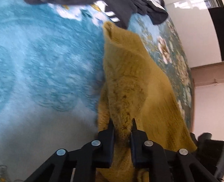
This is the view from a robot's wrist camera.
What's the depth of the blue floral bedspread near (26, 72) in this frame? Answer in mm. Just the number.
119
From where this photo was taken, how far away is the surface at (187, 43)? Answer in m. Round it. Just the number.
1.27
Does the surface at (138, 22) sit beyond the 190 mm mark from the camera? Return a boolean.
True
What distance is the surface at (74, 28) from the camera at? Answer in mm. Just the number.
181
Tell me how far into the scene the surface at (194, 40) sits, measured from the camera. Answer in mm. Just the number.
1181
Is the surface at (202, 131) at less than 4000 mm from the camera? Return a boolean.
True
